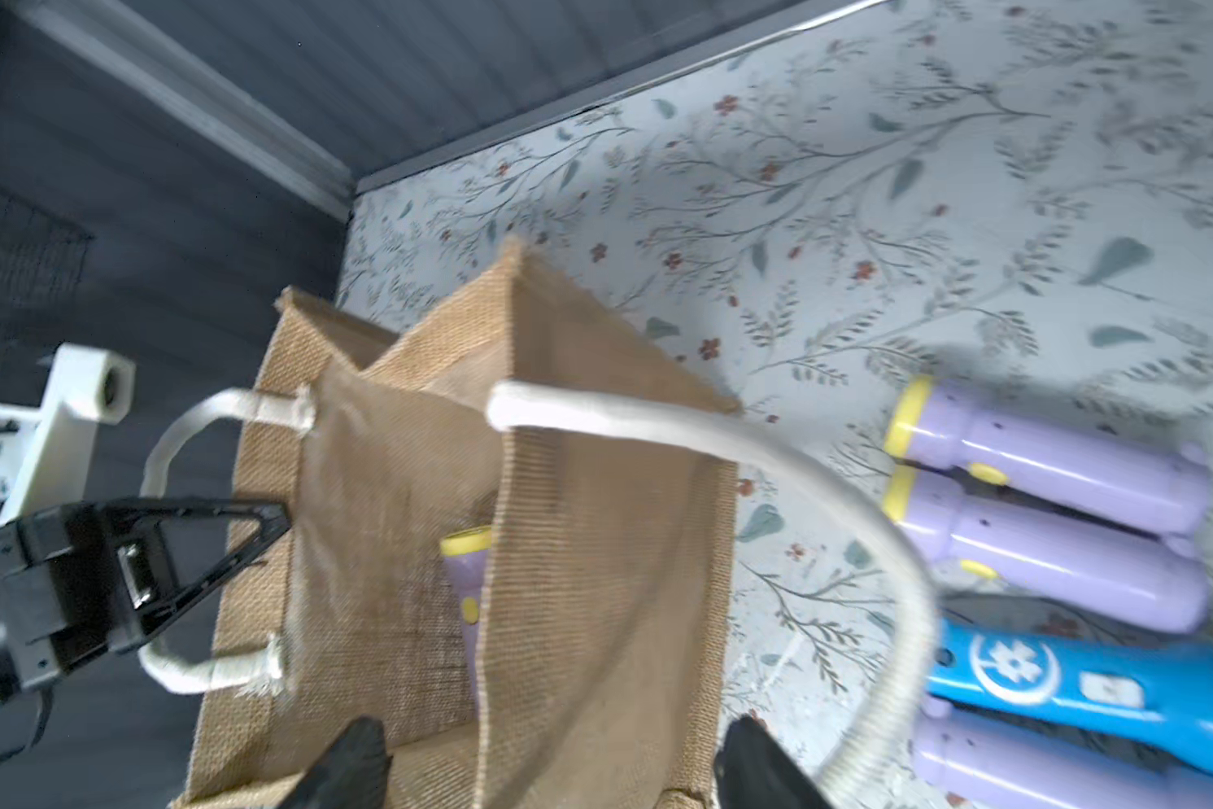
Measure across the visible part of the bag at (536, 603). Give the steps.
Real size ≈ 27.8 cm
Edge pixels: (269, 553), (724, 639)
Size in the image = √((724 - 269)² + (639 - 553)²) = 463 px
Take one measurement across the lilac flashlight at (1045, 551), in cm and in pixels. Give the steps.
Real size ≈ 3.5 cm
Edge pixels: (1034, 590), (1057, 514)
Size in the image = √((1057 - 1034)² + (590 - 514)²) = 79 px
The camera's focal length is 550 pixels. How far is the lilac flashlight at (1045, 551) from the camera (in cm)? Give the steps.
Distance = focal length × real size / size in the image = 550 × 3.5 / 79 = 24.4 cm
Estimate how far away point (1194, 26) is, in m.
0.293
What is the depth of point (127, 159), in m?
0.601
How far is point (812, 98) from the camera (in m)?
0.407
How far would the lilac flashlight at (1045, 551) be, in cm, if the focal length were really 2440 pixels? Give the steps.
Distance = focal length × real size / size in the image = 2440 × 3.5 / 79 = 108.1 cm
